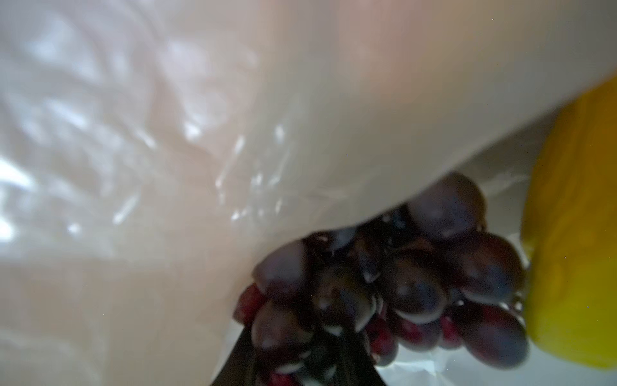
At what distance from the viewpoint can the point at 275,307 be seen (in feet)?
0.24

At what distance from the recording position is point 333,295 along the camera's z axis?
0.07 meters

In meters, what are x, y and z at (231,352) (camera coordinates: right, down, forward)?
(-0.022, 0.047, 0.067)

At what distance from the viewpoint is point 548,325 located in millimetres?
71

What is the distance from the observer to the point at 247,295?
8.1 centimetres

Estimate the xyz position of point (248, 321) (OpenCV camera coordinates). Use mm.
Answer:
(-19, 44, 77)

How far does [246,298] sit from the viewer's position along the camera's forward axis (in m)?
0.08

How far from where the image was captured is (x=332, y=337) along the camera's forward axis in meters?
0.07

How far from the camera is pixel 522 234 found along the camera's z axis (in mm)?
81

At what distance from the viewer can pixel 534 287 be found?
73 mm

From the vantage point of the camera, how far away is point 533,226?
0.08 m
